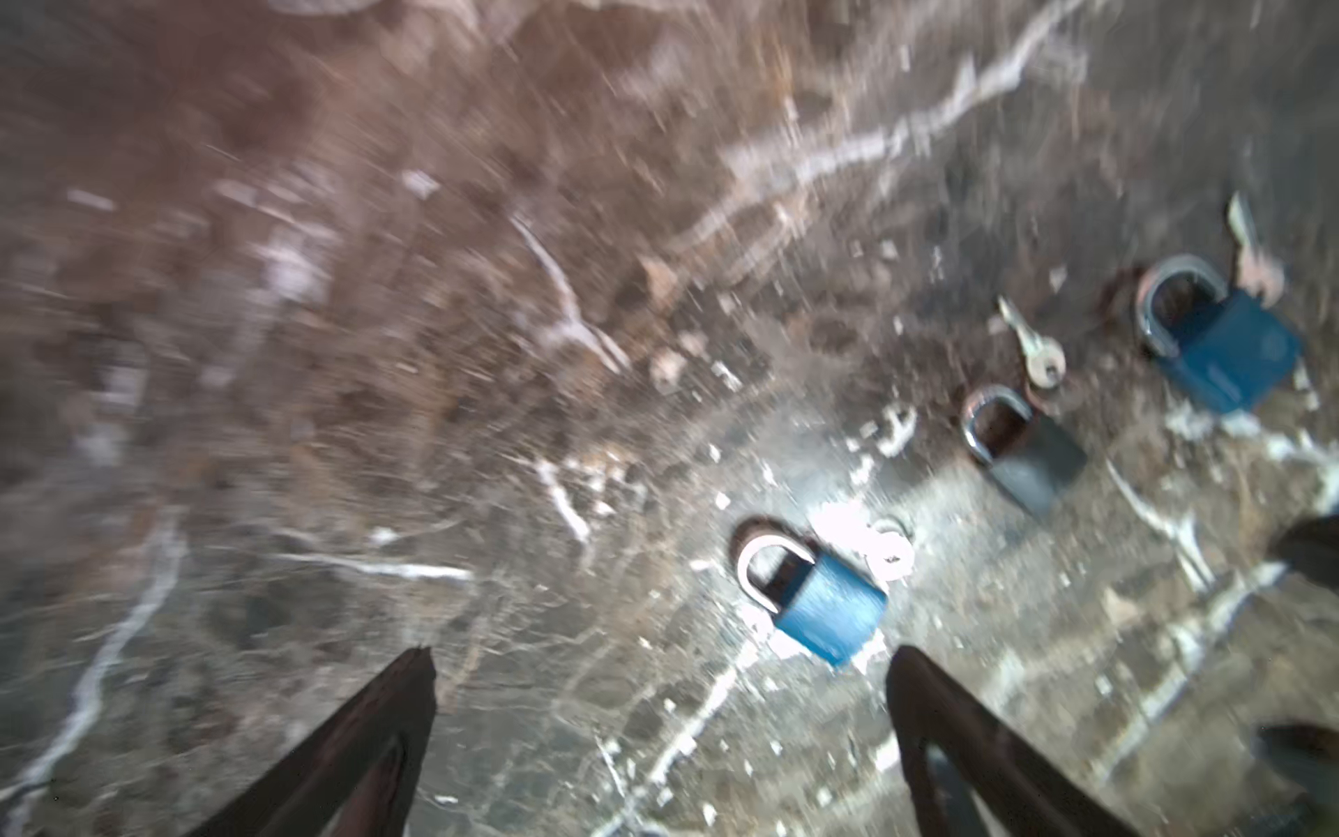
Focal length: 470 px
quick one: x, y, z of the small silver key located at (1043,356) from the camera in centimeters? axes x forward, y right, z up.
(19.4, 16.1, 1.8)

